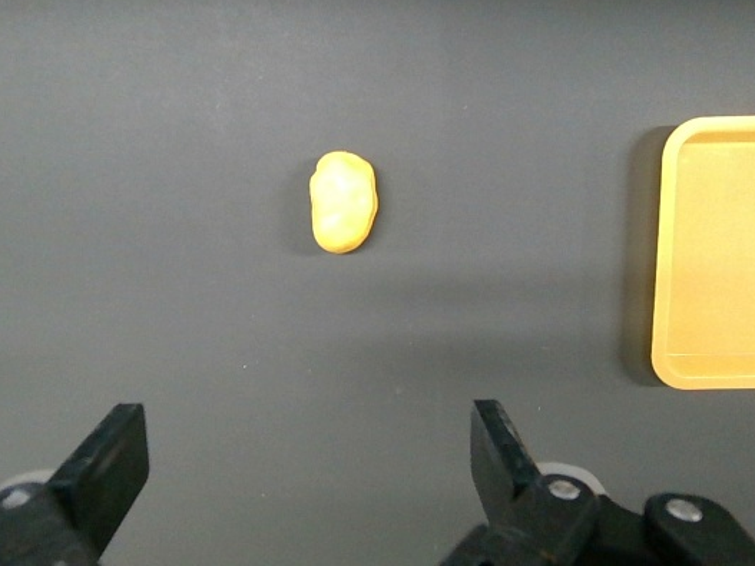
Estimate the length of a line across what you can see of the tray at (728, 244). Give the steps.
Real size: about 26.2 cm
Edge pixels: (725, 118), (725, 387)
Size in the image = 387 - 118 = 269 px
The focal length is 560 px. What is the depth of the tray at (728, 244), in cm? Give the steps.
Depth = focal length * real size / size in the image = 560 * 26.2 / 269 = 54.5 cm
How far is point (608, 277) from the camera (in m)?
0.551
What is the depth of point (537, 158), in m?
0.538
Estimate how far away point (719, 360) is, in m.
0.555
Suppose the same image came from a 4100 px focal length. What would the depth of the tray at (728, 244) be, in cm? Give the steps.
Depth = focal length * real size / size in the image = 4100 * 26.2 / 269 = 399.3 cm
